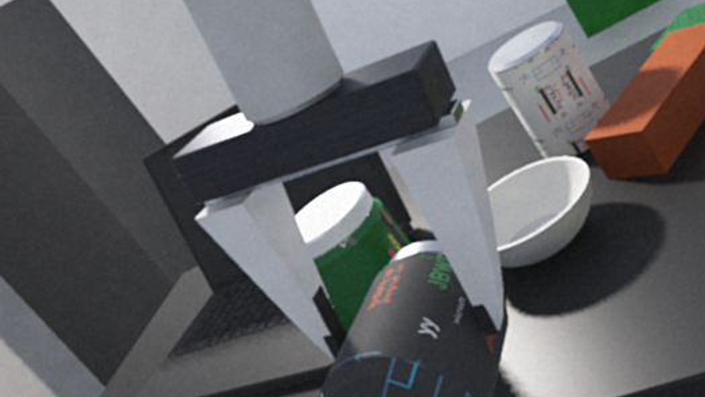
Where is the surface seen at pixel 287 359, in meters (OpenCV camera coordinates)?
(-0.060, 0.147, 0.718)

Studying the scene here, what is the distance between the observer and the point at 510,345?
56.0 centimetres

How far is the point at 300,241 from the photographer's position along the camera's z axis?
40.6cm

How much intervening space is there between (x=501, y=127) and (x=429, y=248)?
501 millimetres

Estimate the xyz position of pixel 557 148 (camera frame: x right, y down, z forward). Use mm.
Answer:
(186, -45, 731)

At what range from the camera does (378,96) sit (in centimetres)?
32.2

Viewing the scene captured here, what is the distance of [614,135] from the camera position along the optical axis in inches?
24.82

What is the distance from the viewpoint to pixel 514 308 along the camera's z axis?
0.59m

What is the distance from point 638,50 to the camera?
849mm

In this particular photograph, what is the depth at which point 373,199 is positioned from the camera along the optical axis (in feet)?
1.99

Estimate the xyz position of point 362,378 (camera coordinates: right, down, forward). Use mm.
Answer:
(4, 79, 348)

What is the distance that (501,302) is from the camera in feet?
1.24

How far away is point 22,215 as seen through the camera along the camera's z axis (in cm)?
216.7
